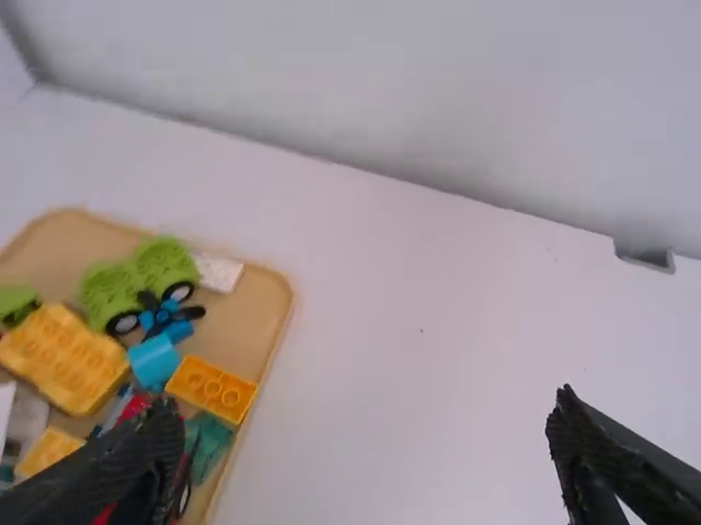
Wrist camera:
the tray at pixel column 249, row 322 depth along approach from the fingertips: 25.1 centimeters.
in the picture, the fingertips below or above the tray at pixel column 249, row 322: Below.
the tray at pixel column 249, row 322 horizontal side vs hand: Left.
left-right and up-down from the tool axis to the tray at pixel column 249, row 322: Left 9.9 centimeters and down 14.0 centimeters.
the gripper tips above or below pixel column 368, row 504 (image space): Above.
